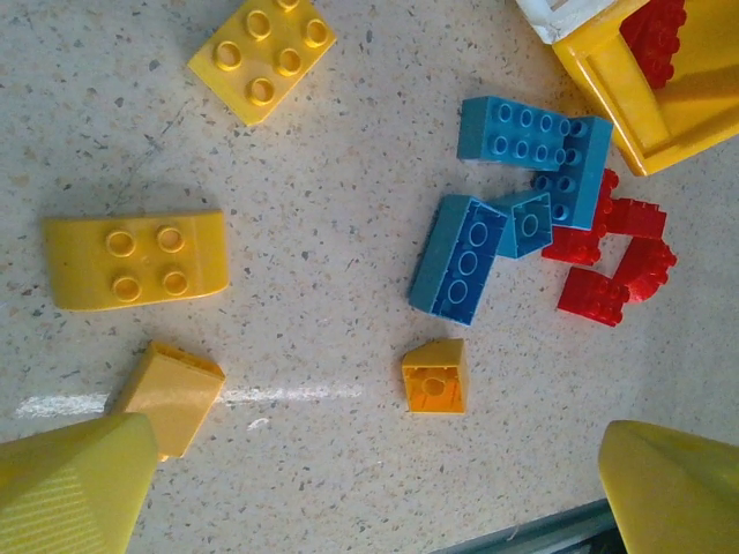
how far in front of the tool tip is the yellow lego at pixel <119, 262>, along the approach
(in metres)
To be level with the yellow lego at pixel <119, 262>, the gripper must still advance 0.072 m.
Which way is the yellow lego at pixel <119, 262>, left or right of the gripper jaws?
The lateral correction needed for the yellow lego at pixel <119, 262> is to the left.
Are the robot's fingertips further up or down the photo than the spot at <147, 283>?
The robot's fingertips are further down in the photo.
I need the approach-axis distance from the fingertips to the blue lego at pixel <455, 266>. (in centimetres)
In the pointing direction, the distance still to close between the jaws and the blue lego at pixel <455, 266> is 14.4 cm.
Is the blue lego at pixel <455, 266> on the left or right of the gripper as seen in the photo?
Aligning the TCP with the blue lego at pixel <455, 266> requires a shift to the right.
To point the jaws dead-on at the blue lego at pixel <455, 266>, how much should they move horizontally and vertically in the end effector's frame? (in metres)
Aligning the claw with the blue lego at pixel <455, 266> in the end effector's frame takes 0.041 m right and 0.029 m down.
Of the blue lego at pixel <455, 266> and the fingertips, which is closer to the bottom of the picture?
The fingertips are nearer the bottom of the picture than the blue lego at pixel <455, 266>.
